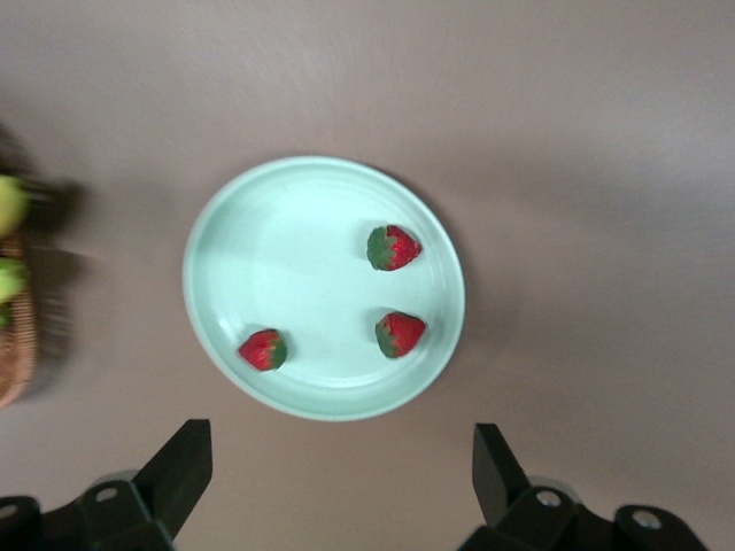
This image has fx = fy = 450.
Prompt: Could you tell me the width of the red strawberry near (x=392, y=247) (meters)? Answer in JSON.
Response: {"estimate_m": 0.036}

